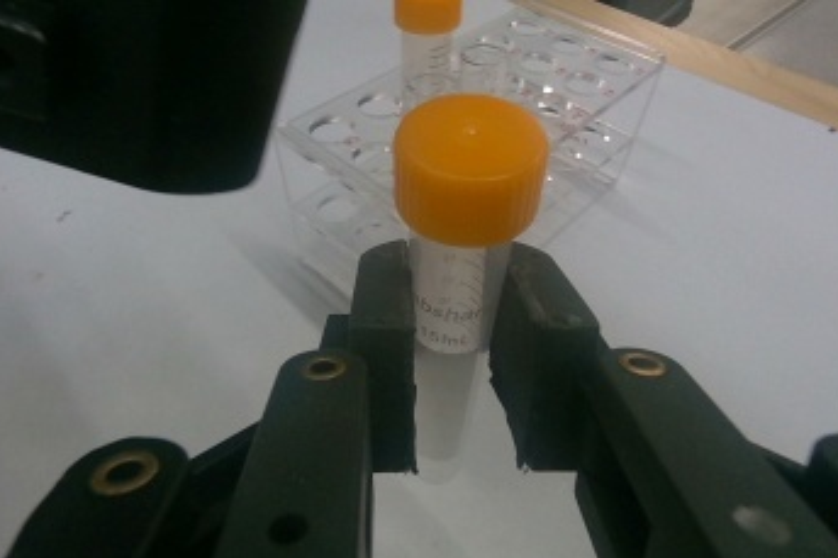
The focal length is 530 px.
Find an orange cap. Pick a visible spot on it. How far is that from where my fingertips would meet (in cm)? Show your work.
Where the fingertips would meet: at (455, 323), depth ≈ 11.2 cm
Orange cap: at (468, 142), depth ≈ 6.1 cm
Ahead = object depth − fingertip depth = 6.1 − 11.2 = -5.1 cm
Right of the fingertips ≈ -0.2 cm
Down from the fingertips ≈ -2.4 cm
Distance = √(ahead² + right² + down²) = √((-5.1)² + (-0.2)² + (-2.4)²) = 5.6 cm
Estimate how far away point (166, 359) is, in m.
0.22
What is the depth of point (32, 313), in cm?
23.0
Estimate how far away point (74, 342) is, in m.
0.22
